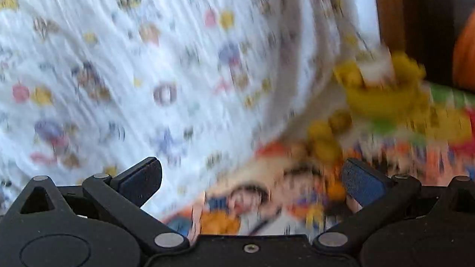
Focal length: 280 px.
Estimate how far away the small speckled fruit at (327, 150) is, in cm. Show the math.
Physical size ≈ 4.4 cm
Opposite edges: (327, 139), (327, 163)
Size in pixels = 163 − 139 = 24 px
Distance from the camera = focal length × physical size / size in pixels = 280 × 4.4 / 24 = 51.3 cm
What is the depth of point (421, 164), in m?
0.435
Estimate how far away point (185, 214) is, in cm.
47.6
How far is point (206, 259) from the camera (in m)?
0.048
